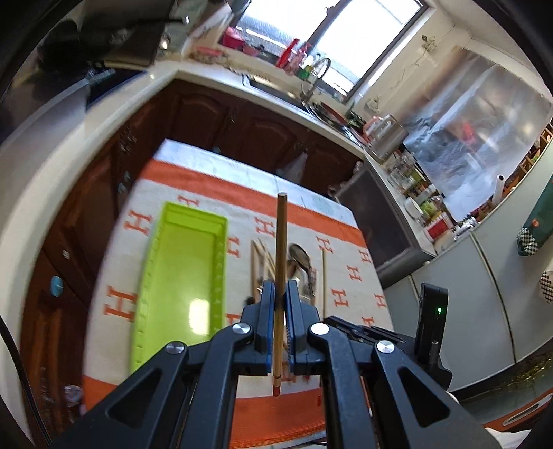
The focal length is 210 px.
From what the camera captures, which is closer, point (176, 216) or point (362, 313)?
point (176, 216)

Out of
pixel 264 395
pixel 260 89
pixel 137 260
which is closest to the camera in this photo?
pixel 264 395

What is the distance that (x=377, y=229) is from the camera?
0.958 m

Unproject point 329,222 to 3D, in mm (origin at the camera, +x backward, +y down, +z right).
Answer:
(-629, -35, 165)

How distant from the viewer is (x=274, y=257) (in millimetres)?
435

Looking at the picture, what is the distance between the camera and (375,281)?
582mm

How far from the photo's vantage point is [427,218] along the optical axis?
879 mm

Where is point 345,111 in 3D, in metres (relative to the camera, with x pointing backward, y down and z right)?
(-1.397, -0.959, 0.544)

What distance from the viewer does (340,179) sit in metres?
1.234

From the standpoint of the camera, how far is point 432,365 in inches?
5.45

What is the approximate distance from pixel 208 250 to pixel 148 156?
2.369 ft

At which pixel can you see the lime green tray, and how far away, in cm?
(179, 273), 31.0 cm

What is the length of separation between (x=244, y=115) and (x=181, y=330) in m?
0.892

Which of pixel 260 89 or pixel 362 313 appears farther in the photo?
pixel 260 89

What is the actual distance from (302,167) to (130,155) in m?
0.835

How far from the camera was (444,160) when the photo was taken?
91.6cm

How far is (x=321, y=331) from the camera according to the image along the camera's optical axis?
76mm

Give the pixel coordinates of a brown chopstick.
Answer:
(280,242)

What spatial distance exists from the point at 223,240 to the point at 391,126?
3.980 feet
